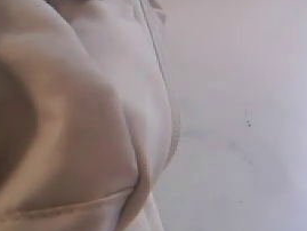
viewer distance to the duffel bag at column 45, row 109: 7.0 inches
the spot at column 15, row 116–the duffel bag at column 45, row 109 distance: 0.6 inches
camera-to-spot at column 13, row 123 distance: 7.4 inches
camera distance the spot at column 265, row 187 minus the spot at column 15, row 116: 6.0 inches
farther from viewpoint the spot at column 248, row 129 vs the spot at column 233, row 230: the spot at column 248, row 129
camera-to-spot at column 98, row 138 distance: 6.9 inches
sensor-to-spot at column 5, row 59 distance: 7.1 inches
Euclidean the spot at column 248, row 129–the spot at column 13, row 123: 9.0 inches
